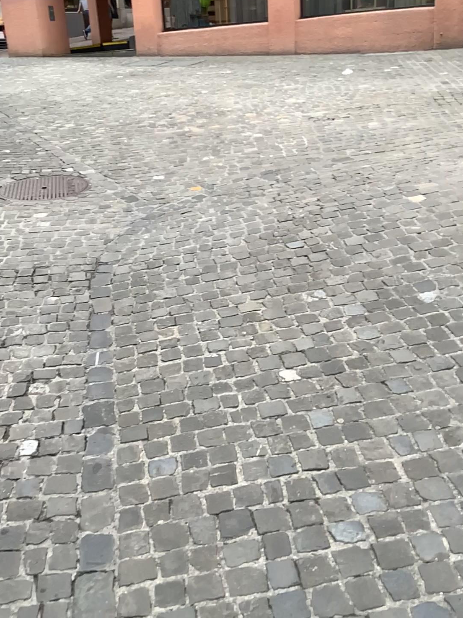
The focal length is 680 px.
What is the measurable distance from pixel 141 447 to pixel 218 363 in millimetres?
575

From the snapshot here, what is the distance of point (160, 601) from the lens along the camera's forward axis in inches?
71.5

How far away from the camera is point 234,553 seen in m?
1.94

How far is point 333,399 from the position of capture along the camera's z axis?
2.55m

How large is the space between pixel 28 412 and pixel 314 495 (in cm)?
117

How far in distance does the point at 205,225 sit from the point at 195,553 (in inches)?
102

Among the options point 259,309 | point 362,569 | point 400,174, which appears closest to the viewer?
point 362,569

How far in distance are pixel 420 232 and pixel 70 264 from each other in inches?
77.1

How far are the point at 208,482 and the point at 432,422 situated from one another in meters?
0.80

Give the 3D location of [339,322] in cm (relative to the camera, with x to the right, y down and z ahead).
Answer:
(48, 6, 303)

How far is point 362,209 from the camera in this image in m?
4.13

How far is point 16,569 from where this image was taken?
6.36 feet

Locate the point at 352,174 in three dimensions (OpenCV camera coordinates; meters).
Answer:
(0.84, -0.93, 4.73)

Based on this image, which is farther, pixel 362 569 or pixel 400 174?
pixel 400 174

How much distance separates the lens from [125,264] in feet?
12.6

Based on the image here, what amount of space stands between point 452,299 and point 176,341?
4.05 feet

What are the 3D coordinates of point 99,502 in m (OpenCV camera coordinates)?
(-0.42, 0.62, 2.17)

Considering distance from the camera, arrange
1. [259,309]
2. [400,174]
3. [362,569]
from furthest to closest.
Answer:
1. [400,174]
2. [259,309]
3. [362,569]

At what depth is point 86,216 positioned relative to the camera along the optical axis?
460 cm

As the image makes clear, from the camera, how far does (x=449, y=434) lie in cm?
231

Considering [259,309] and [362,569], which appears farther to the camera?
[259,309]

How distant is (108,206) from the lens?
15.6 ft
